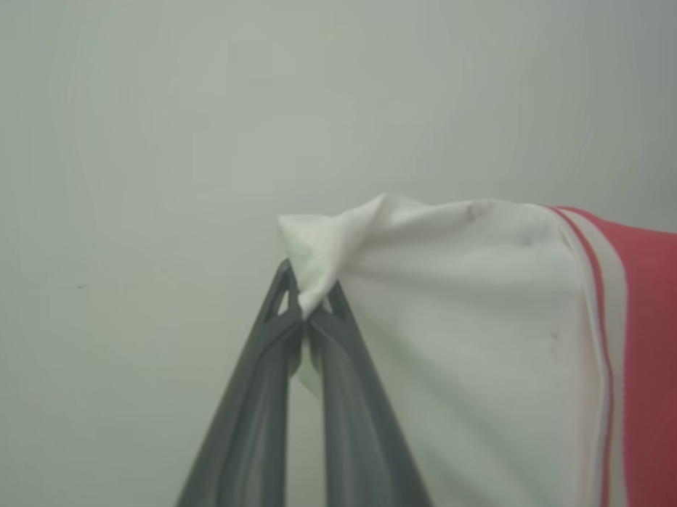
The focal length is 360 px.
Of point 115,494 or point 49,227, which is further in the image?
point 115,494

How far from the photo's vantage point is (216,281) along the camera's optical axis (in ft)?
1.89

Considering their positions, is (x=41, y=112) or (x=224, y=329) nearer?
(x=41, y=112)

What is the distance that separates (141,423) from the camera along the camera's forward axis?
1.857 feet

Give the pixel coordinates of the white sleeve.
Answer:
(472,341)

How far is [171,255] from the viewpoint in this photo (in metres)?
0.55

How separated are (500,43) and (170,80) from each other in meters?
0.46

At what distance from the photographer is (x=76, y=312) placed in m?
0.56

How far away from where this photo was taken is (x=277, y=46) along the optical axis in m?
0.47

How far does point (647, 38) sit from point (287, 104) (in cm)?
53.8

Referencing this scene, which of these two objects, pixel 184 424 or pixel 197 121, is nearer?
pixel 197 121

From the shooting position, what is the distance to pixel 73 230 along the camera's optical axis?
46.6cm

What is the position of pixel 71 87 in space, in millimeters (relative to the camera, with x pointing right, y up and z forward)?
(-362, 226, 442)

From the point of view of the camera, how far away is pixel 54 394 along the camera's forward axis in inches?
21.59

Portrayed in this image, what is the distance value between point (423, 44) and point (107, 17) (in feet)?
1.44

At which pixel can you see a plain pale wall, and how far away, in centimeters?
(72, 175), 45.3 centimeters

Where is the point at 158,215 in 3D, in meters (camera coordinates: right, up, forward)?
(-0.257, 0.054, 0.489)

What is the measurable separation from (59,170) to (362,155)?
414mm

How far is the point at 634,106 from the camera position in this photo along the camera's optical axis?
51.8cm
